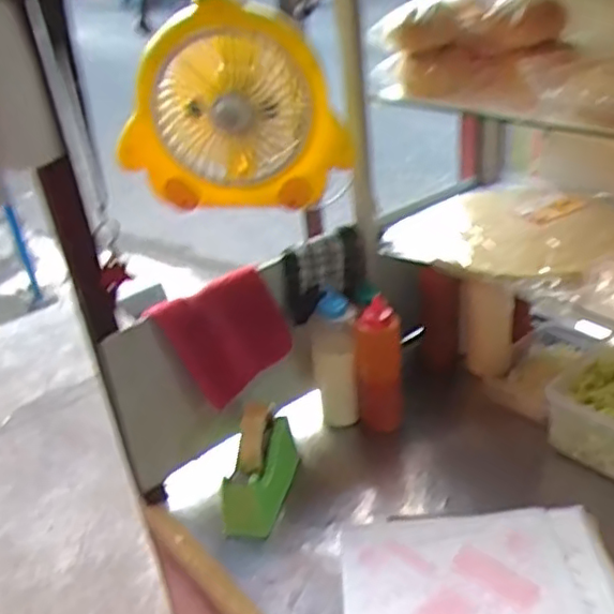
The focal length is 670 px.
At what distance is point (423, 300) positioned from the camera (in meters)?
1.049

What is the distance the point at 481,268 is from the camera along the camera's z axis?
82.1 centimetres

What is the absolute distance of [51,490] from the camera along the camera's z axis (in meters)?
2.312

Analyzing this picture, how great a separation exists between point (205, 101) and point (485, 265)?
39.1cm

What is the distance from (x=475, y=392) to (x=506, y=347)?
8.8cm

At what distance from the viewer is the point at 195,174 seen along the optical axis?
789 millimetres

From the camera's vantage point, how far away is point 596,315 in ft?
2.428

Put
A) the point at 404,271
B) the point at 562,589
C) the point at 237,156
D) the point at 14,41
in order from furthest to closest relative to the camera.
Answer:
the point at 404,271 > the point at 237,156 > the point at 562,589 > the point at 14,41

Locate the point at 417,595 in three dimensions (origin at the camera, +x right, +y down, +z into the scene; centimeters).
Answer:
(11.9, 31.1, 71.8)

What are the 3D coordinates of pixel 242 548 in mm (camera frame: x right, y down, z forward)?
(-79, 297, 822)

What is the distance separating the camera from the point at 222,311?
33.86 inches

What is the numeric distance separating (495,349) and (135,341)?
0.547 m

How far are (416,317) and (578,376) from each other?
27.9cm

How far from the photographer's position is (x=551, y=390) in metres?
0.855

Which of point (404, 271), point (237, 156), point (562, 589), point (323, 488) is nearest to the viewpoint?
point (562, 589)

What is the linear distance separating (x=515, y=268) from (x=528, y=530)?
31.3 cm

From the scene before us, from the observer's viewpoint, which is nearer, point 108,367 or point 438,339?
point 108,367

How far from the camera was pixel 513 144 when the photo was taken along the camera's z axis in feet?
3.670

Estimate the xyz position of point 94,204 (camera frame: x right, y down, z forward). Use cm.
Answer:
(-21.3, -10.3, 67.3)

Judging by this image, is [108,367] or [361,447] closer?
[108,367]

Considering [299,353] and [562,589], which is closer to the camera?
[562,589]

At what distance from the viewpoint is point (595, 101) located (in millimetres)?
641

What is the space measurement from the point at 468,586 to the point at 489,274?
353 mm
